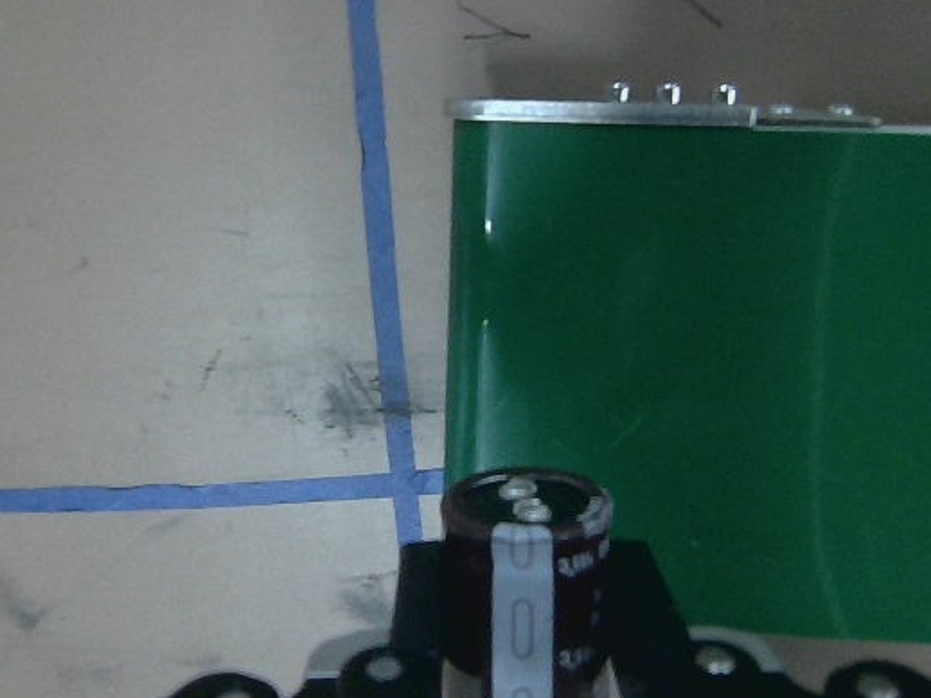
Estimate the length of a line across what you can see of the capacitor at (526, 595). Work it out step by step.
Real size: about 2.7 cm
Opposite edges: (443, 595), (602, 595)
Size in the image = 602 - 443 = 159 px
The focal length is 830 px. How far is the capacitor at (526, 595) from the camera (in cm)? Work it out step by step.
Distance = focal length * real size / size in the image = 830 * 2.7 / 159 = 14.1 cm
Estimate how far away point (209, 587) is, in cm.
34.3
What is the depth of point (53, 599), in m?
0.348
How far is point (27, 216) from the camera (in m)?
0.311
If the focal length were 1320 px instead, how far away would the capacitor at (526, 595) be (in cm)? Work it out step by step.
Distance = focal length * real size / size in the image = 1320 * 2.7 / 159 = 22.4 cm
